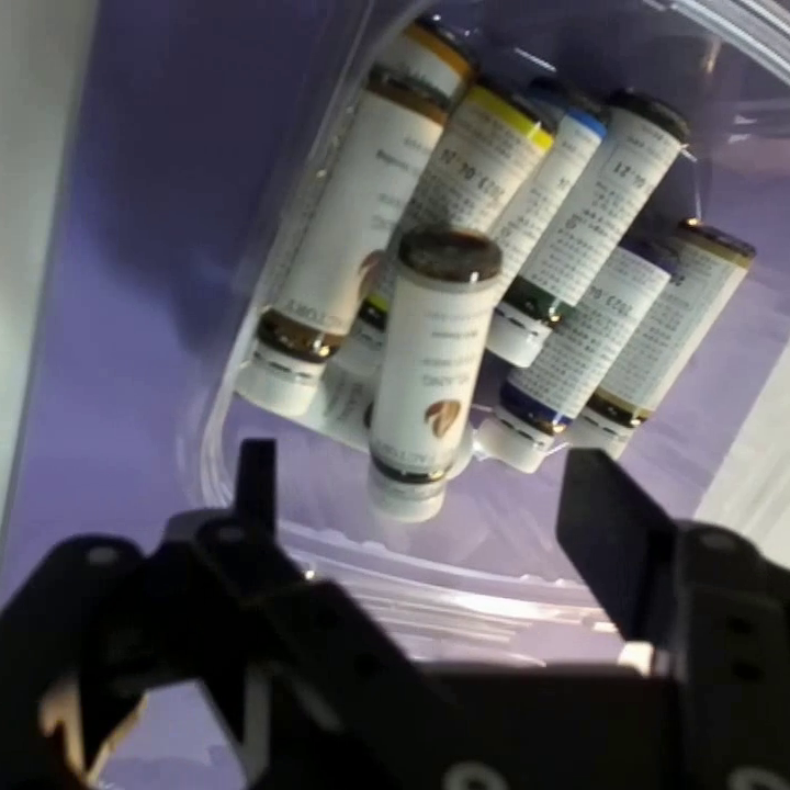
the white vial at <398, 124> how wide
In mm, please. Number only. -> 18
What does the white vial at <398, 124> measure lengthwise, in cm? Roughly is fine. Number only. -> 8
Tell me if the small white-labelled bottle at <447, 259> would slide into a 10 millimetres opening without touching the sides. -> No
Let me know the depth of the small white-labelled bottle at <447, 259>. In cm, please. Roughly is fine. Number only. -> 18
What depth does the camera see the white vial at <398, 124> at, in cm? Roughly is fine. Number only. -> 17
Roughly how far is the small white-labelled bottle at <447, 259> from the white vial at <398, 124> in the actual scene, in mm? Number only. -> 33
